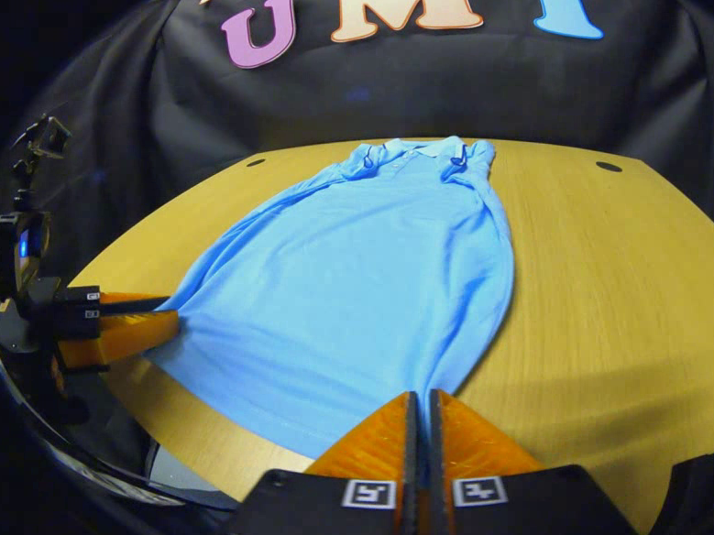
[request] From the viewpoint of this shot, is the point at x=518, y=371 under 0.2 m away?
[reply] Yes.
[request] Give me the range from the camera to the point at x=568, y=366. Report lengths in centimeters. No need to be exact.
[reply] 14
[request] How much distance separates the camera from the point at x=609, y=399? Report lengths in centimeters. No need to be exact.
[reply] 11
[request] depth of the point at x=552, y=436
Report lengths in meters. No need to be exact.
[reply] 0.11
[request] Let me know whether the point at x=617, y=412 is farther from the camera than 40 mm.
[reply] Yes.
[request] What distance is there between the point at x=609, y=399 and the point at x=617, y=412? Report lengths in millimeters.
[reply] 12
